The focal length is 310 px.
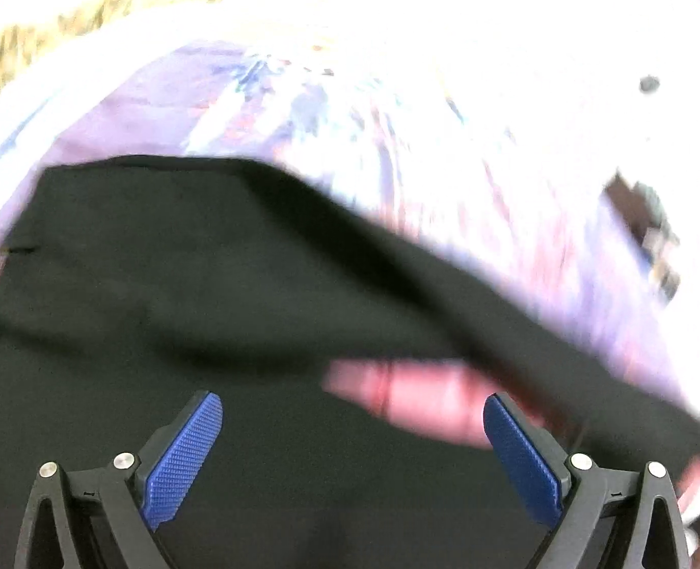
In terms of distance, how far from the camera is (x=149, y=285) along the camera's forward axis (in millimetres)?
177

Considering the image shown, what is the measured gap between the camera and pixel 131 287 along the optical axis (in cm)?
17.1

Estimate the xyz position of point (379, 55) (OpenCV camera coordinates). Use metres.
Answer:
(0.086, -0.685, 0.754)

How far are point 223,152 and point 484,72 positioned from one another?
143.0 centimetres

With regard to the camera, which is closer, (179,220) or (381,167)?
(179,220)

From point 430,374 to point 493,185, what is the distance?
0.368 metres

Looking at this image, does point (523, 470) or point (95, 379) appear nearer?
point (523, 470)

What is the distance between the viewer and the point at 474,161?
484 mm

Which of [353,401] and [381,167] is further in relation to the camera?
[381,167]

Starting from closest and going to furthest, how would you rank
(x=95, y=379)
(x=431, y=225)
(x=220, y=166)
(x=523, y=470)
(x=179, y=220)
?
1. (x=523, y=470)
2. (x=95, y=379)
3. (x=179, y=220)
4. (x=220, y=166)
5. (x=431, y=225)

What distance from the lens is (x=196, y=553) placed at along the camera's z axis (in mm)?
109

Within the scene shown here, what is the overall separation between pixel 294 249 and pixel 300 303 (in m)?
0.056

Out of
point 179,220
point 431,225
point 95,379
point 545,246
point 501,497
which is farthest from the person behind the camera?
point 545,246

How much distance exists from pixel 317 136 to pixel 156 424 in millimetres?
369

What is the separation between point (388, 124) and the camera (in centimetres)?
45.5

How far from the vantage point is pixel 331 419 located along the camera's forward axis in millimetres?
184

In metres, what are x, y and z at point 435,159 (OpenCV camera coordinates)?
(0.129, -0.191, 0.439)

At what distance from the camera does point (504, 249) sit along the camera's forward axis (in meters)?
0.374

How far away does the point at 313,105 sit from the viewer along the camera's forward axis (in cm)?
42.8

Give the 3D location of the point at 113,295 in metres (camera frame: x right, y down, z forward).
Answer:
(-0.157, 0.004, 0.166)

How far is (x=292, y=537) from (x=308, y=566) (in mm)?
21

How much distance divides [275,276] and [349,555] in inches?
7.73

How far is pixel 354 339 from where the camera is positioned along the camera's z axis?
0.222 meters
